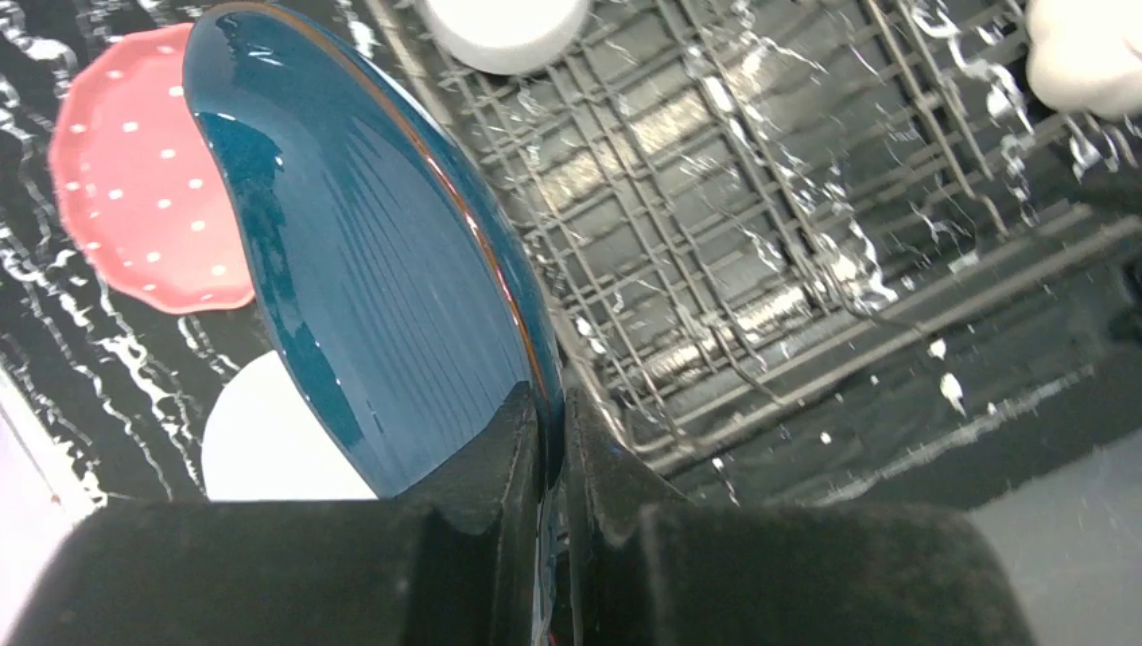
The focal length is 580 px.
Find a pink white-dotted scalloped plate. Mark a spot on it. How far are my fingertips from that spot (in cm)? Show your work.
Where the fingertips would meet: pixel (551, 398), depth ≈ 14.9 cm
Pink white-dotted scalloped plate: pixel (140, 191), depth ≈ 41.8 cm
Forward = object depth - fingertip depth = 41.8 - 14.9 = 26.9 cm
Right of the fingertips ≈ -30.3 cm
Down from the fingertips ≈ -11.7 cm
Total distance = sqrt(forward^2 + right^2 + down^2) = sqrt(26.9^2 + (-30.3)^2 + (-11.7)^2) = 42.2 cm
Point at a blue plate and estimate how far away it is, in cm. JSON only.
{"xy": [401, 302], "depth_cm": 16.2}
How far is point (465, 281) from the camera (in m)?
0.15
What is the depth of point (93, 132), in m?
0.41
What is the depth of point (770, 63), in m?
0.39
